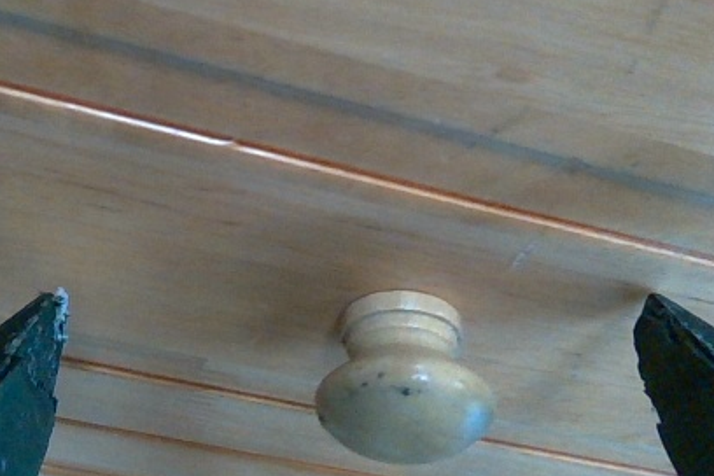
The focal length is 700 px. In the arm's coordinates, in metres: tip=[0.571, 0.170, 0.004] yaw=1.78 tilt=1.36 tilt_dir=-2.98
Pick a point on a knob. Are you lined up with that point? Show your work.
Knob: pixel (405, 389)
Going straight down, the gripper lands at: (334, 311)
Offset right in the picture ~ 0.009 m
Offset up in the picture ~ -0.011 m
Picture right, in the arm's axes = (cos(yaw), sin(yaw)) = (cos(1.78), sin(1.78)) = (-0.208, 0.978)
Picture up, in the arm's axes = (-sin(yaw), cos(yaw)) = (-0.978, -0.208)
Move = offset right * picture right + offset up * picture up = 0.009 * (-0.208, 0.978) + (-0.011) * (-0.978, -0.208) = (0.009, 0.011) m
Target = tip + move = (0.571, 0.170) + (0.009, 0.011) = (0.580, 0.181) m
Distance to move = sqrt(0.009**2 + 0.011**2) = 0.014 m
Lined up (within 0.02 m)? 0.014 < 0.02, so yes
